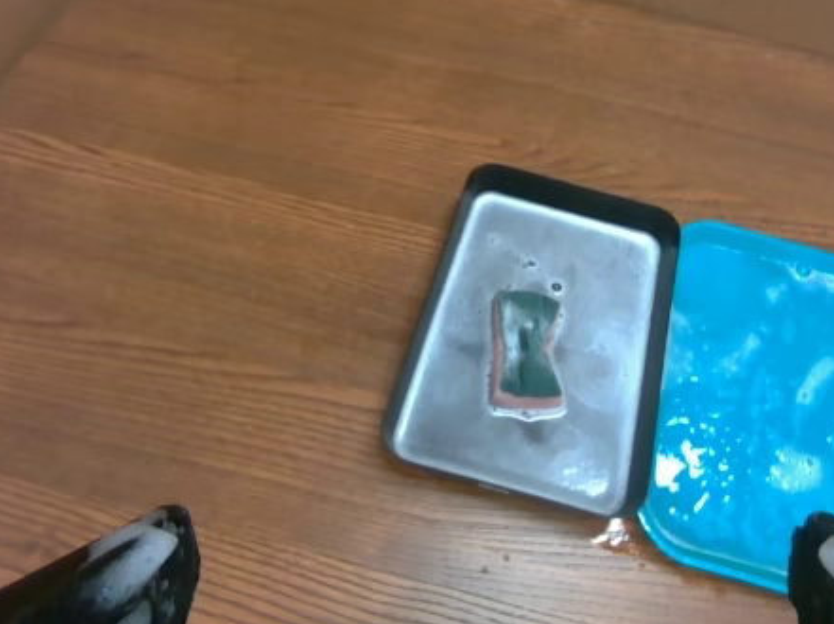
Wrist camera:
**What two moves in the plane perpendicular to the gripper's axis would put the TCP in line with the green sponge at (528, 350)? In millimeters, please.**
It's 25 mm right and 153 mm down in the gripper's frame.

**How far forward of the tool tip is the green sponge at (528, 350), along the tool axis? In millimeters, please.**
I'd say 340 mm.

